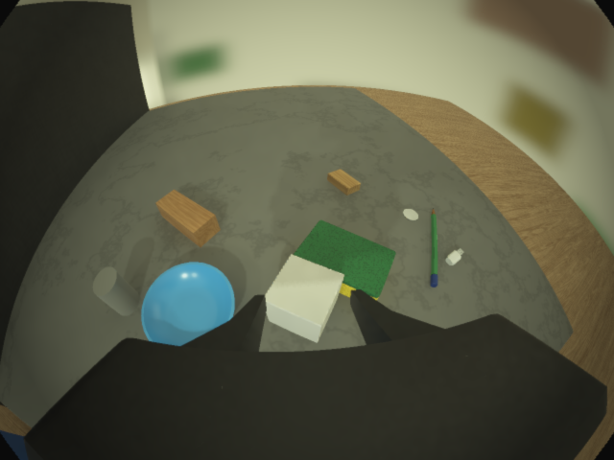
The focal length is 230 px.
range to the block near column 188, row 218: 26.4cm
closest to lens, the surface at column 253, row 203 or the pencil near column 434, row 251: The pencil near column 434, row 251
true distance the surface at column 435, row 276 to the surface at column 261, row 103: 73.0cm
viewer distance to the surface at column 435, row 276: 23.5cm
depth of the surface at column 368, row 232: 29.3cm
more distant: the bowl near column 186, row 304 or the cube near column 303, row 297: The bowl
